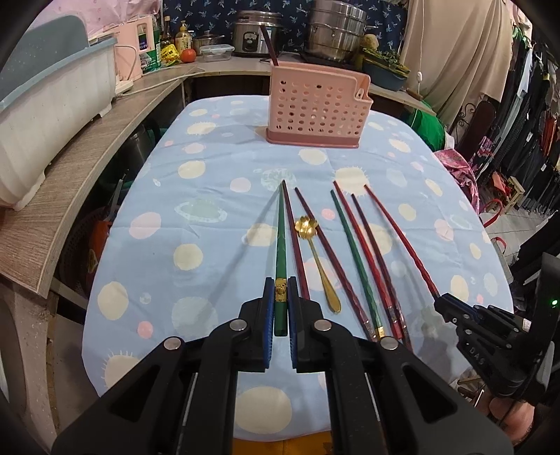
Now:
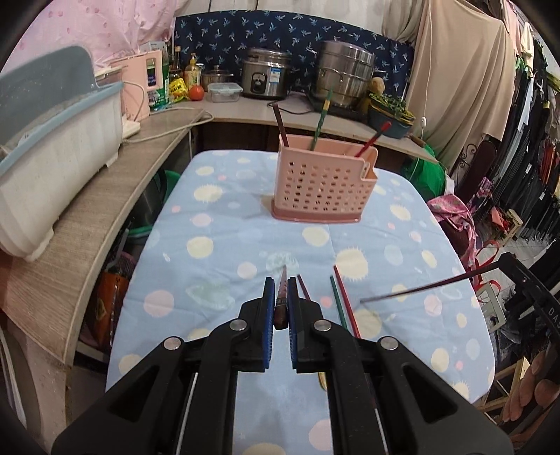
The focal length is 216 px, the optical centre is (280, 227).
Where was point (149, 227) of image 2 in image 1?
hidden
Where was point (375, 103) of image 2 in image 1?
[369, 56]
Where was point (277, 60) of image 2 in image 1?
[268, 19]
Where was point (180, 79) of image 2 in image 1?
[171, 45]
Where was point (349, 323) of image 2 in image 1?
[356, 237]
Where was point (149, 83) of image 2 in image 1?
[141, 47]
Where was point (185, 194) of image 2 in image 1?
[178, 131]
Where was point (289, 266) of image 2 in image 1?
[286, 181]
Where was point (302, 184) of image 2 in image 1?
[295, 104]
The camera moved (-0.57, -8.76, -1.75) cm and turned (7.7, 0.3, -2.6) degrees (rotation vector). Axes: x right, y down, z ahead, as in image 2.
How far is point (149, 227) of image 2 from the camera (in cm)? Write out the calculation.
Match in image 1: hidden, so can't triangulate
Estimated depth ≈ 55.5 cm
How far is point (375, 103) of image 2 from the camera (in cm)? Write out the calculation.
Match in image 1: (369, 56)
Lens distortion: too large to triangulate
Estimated depth ≈ 79.5 cm
